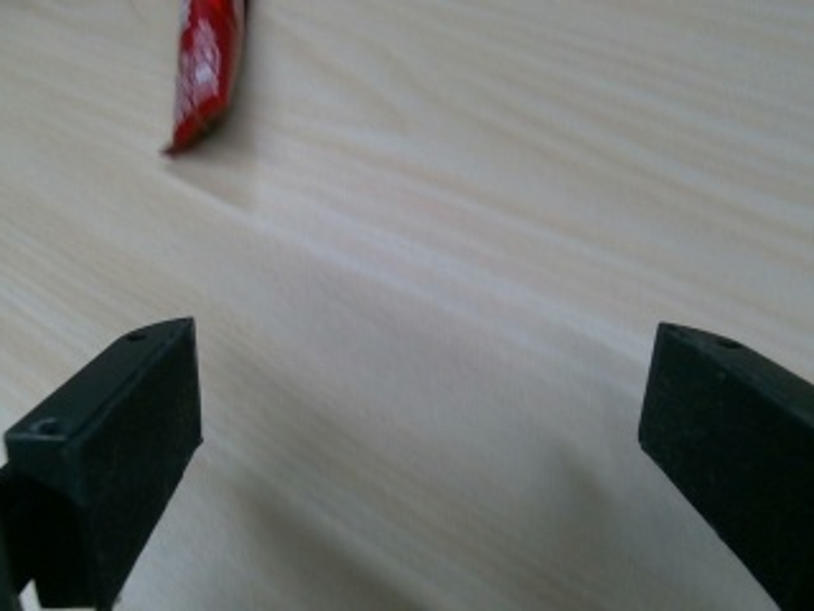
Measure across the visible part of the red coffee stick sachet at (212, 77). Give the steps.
Real size ~ 1.5 cm
Opposite edges: (179, 74), (235, 80)
Size in the image = sqrt((235 - 179)**2 + (80 - 74)**2) = 56 px
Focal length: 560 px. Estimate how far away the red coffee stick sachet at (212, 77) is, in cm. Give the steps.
Distance from the camera = focal length * real size / size in the image = 560 * 1.5 / 56 = 15.0 cm
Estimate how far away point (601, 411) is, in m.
0.119
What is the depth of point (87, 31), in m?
0.183
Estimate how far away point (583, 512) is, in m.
0.110
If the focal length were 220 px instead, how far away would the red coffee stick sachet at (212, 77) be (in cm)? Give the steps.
Distance from the camera = focal length * real size / size in the image = 220 * 1.5 / 56 = 5.9 cm
